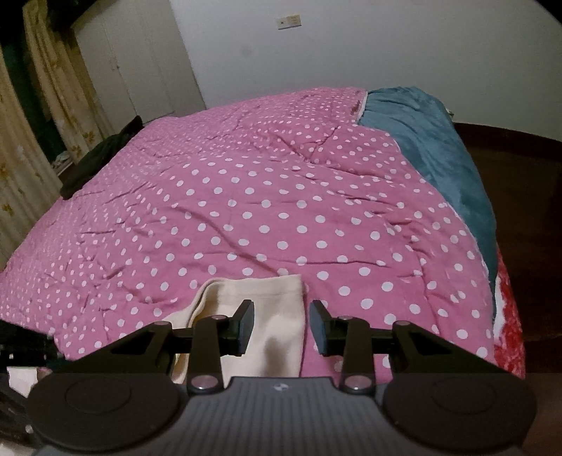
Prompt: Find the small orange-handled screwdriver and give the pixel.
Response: Not visible.

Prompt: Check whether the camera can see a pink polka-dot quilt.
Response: Yep.

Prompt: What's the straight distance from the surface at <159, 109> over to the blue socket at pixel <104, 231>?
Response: Can't see any blue socket.

